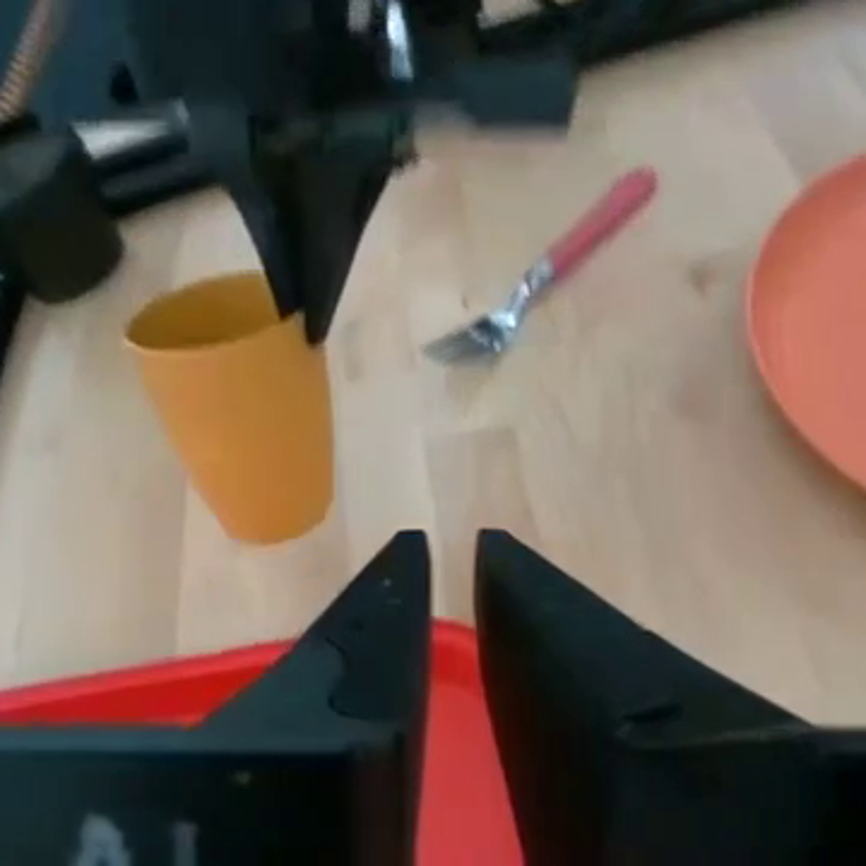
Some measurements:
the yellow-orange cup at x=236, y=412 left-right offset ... 6.4 cm left
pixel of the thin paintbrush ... not visible
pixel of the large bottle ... no large bottle visible
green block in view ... no
